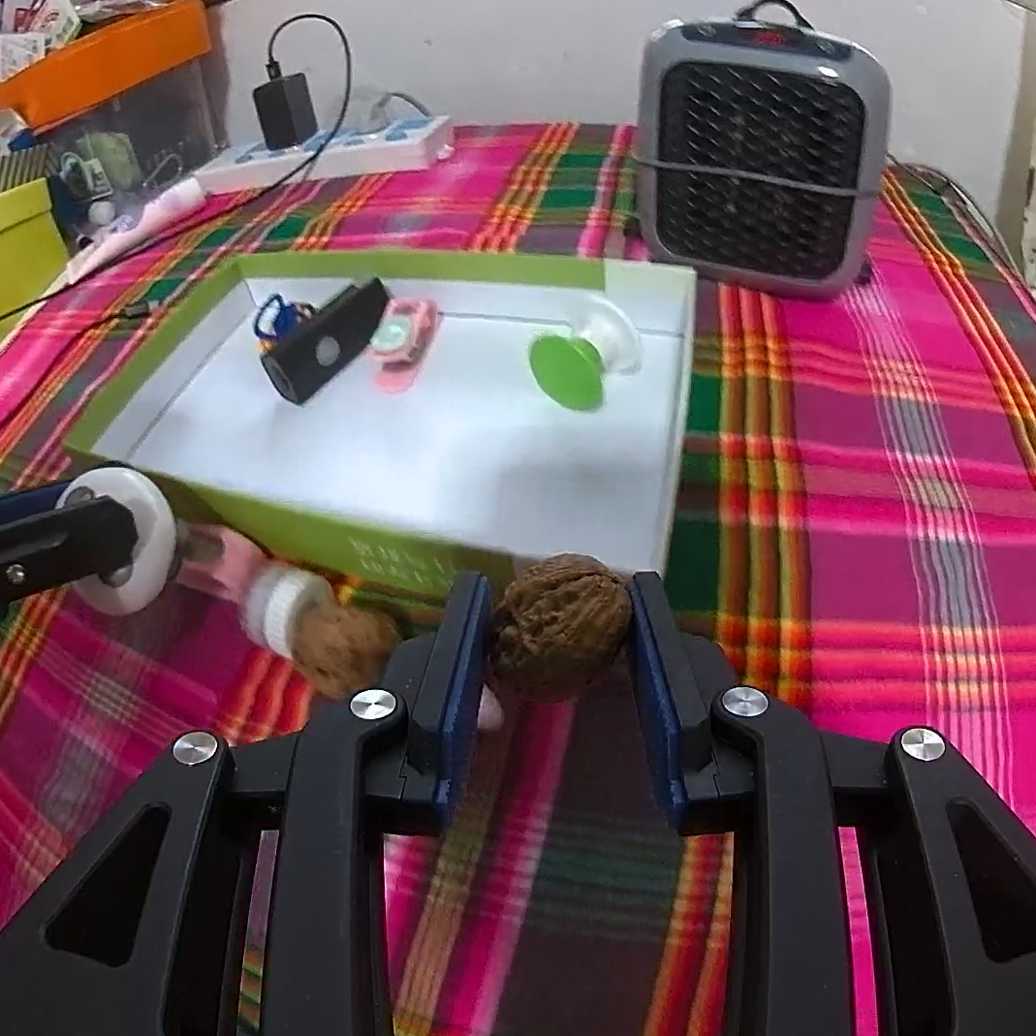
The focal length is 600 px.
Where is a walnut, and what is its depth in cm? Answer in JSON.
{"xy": [562, 622], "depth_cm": 9.9}
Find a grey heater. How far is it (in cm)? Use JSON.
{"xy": [761, 141], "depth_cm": 22.4}
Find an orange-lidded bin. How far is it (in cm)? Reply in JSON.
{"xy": [115, 58], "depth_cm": 37.4}
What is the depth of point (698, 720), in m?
0.073
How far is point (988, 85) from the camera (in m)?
0.400
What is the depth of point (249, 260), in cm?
27.9
